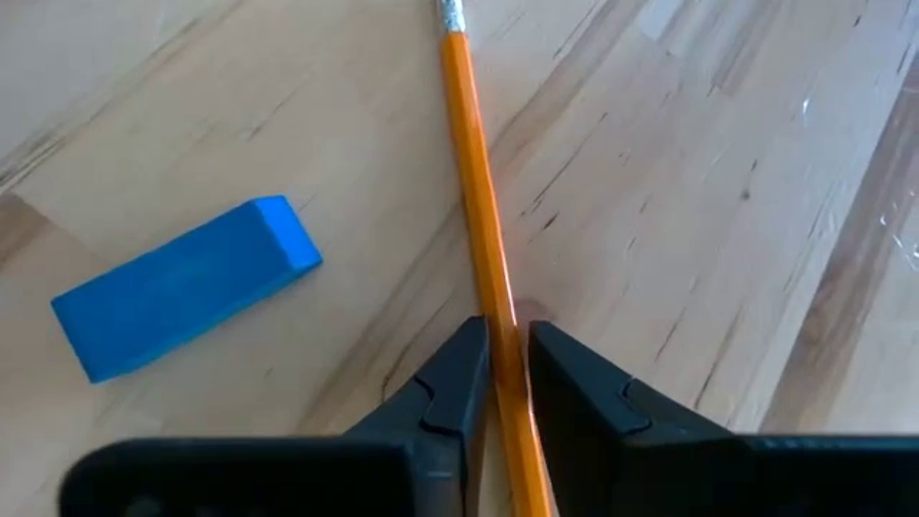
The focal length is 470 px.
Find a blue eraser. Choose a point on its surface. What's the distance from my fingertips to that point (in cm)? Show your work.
Where the fingertips would meet: pixel (513, 338), depth ~ 10.9 cm
Blue eraser: pixel (167, 295), depth ~ 8.5 cm
Forward = object depth - fingertip depth = 8.5 - 10.9 = -2.4 cm
Right of the fingertips ~ -6.6 cm
Down from the fingertips ~ -1.2 cm
Distance = sqrt(forward**2 + right**2 + down**2) = sqrt((-2.4)**2 + (-6.6)**2 + (-1.2)**2) = 7.1 cm
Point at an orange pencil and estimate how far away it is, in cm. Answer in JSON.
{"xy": [511, 381], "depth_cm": 9.7}
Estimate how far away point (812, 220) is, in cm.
12.1
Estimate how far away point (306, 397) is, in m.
0.091
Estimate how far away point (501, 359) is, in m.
0.097
